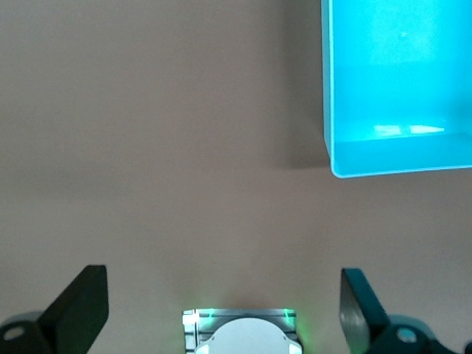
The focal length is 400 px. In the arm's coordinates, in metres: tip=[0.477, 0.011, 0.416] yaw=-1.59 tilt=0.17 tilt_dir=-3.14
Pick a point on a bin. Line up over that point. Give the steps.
Bin: pixel (426, 158)
Going straight down, the gripper lands at: (242, 88)
Offset right in the picture ≈ 0.245 m
Offset up in the picture ≈ -0.083 m
Picture right, in the arm's axes = (cos(yaw), sin(yaw)) = (cos(-1.59), sin(-1.59)) = (-0.019, -1.000)
Picture up, in the arm's axes = (-sin(yaw), cos(yaw)) = (1.000, -0.019)
Move = offset right × picture right + offset up × picture up = 0.245 × (-0.019, -1.000) + (-0.083) × (1.000, -0.019) = (-0.088, -0.243) m
Target = tip + move = (0.477, 0.011) + (-0.088, -0.243) = (0.389, -0.232) m
Length of the move = √((-0.088)² + (-0.243)²) = 0.258 m
Lined up before the move (within 0.02 m)? 0.258 ≥ 0.02, so no
